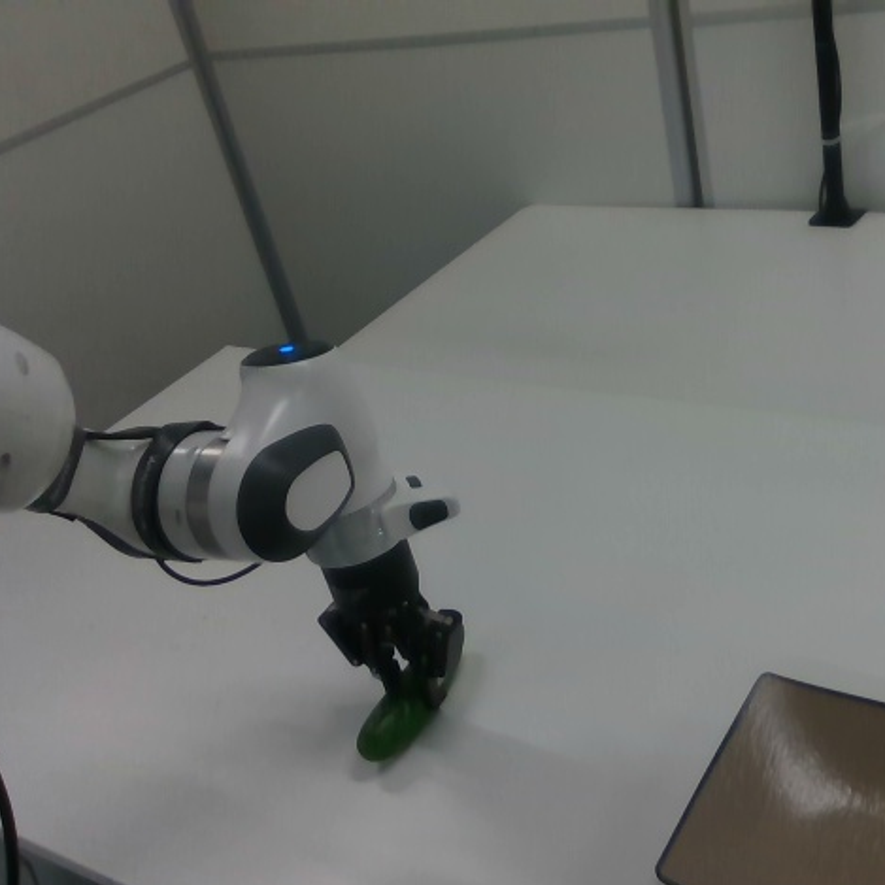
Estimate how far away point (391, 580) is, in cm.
94.9
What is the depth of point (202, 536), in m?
0.814
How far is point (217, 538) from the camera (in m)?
0.808
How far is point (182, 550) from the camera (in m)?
0.837
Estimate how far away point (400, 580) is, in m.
0.957
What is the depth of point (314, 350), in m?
0.863
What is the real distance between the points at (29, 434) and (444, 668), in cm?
45.8
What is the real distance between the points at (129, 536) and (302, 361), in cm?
18.1
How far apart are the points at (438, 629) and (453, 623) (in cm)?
1.6
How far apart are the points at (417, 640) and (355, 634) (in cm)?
7.2
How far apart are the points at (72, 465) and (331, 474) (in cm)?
17.4
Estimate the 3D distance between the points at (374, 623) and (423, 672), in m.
0.061
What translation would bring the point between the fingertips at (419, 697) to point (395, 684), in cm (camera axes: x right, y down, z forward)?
-2.2, -1.2, 0.0
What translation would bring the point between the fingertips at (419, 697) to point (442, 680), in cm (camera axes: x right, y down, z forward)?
2.4, -2.1, -2.7
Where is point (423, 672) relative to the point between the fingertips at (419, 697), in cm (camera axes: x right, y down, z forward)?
1.0, -3.1, -4.3
